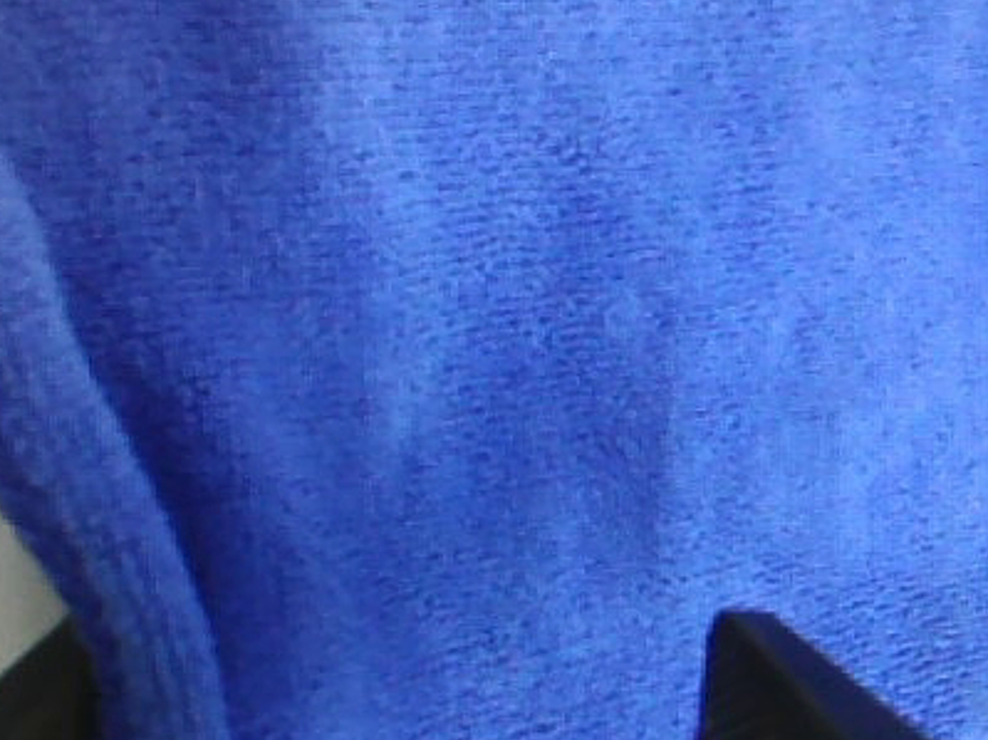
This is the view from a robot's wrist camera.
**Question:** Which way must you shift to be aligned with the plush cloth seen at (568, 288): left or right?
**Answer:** To grasp the plush cloth seen at (568, 288), the jaws have to slide right.

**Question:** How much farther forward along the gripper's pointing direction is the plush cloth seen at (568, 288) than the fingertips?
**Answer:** The plush cloth seen at (568, 288) lies ahead of the gripper tips, along the gripper axis, by 0.030 meters.

